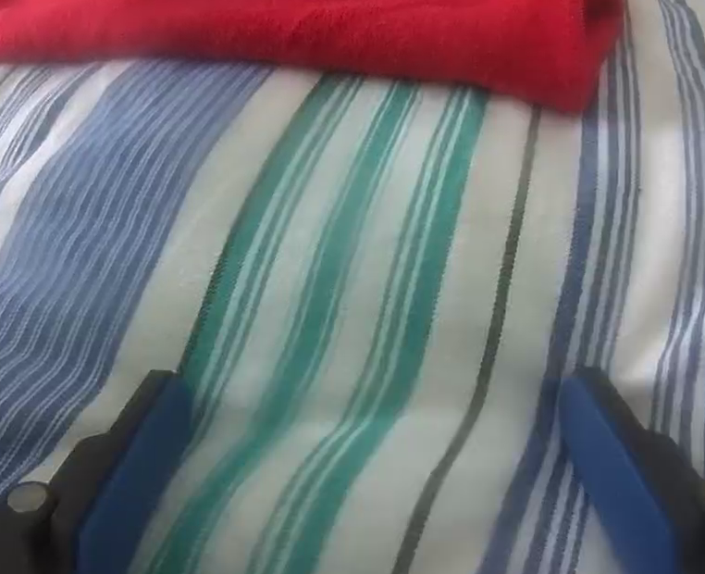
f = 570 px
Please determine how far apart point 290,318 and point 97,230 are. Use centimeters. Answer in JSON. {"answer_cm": 6.0}
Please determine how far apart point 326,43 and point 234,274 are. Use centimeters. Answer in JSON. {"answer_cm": 7.5}
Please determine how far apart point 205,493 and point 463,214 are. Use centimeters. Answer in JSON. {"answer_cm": 7.9}
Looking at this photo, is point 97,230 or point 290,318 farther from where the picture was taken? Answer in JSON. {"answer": "point 97,230"}
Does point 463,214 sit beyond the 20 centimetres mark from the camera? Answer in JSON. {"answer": false}
